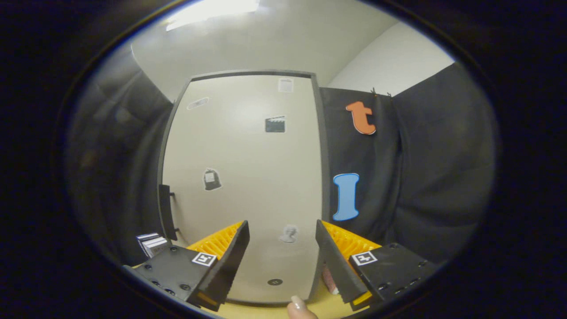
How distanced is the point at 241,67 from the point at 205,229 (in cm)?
203.6

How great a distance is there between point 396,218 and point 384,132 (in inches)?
22.99

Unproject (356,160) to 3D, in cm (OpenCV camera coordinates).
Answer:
(36.6, -3.1, 71.2)

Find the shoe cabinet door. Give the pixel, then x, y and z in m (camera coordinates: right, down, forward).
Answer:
[248, 177], at (-0.074, 0.026, 0.268)

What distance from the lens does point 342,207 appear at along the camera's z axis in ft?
2.29

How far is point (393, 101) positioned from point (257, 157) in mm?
1008

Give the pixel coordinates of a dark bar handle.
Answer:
(165, 212)

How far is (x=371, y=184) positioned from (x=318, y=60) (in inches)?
68.79

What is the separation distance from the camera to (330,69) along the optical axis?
1.47m

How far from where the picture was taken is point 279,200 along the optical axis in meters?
0.27

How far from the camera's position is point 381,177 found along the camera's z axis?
67.3 centimetres

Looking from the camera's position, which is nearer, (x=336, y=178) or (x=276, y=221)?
(x=276, y=221)

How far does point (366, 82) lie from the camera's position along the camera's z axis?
105.7 centimetres

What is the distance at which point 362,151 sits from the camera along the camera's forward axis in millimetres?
710

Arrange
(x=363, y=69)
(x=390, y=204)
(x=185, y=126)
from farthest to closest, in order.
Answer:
(x=363, y=69) > (x=390, y=204) > (x=185, y=126)

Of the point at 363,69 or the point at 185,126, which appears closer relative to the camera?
the point at 185,126

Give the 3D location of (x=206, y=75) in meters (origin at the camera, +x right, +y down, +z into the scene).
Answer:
(-0.227, -0.288, 0.281)

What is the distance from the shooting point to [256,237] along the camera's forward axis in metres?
0.25

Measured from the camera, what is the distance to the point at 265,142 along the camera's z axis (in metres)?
0.28
